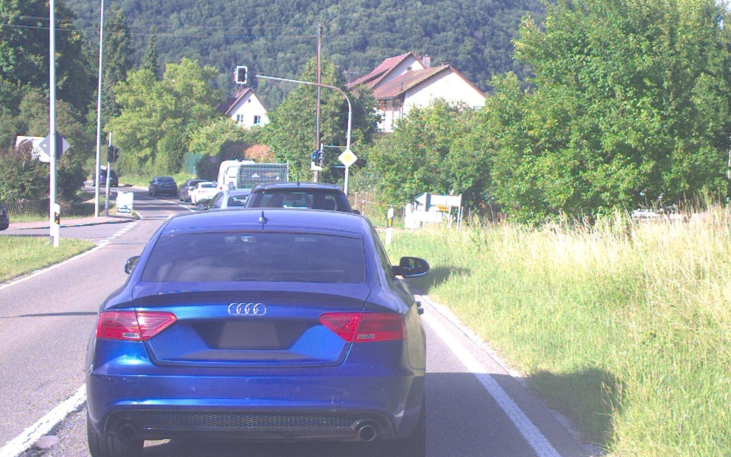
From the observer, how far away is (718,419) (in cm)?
976

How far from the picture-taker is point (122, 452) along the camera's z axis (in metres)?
8.55

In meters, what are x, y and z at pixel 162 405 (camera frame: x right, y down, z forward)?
(-0.98, 0.85, 8.05)

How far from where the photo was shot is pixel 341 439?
8.07 m

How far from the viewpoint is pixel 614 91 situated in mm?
36240

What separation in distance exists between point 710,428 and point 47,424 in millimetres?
4265

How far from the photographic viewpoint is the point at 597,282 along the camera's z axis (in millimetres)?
22944

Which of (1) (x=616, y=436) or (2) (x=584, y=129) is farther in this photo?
(2) (x=584, y=129)

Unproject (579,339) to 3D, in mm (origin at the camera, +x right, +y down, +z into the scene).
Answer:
(1882, 977, 14758)

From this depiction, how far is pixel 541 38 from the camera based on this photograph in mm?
36589

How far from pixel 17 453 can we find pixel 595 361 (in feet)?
17.0

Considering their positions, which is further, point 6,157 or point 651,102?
point 6,157

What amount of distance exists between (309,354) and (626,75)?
90.7ft

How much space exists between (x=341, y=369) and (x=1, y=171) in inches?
2501

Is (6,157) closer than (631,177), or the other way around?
(631,177)

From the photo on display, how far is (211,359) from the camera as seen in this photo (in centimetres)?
819

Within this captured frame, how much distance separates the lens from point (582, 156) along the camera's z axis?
116 feet

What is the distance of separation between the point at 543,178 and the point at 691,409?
2676 cm

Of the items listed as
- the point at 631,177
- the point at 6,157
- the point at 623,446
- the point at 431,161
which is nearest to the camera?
the point at 623,446

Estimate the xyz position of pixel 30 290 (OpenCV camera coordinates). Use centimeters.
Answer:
(-487, 89, 2431)

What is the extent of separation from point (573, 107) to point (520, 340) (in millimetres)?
20188

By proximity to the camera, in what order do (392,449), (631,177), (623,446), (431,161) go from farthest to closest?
(431,161) → (631,177) → (623,446) → (392,449)

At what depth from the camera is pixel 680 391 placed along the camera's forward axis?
11.0 metres
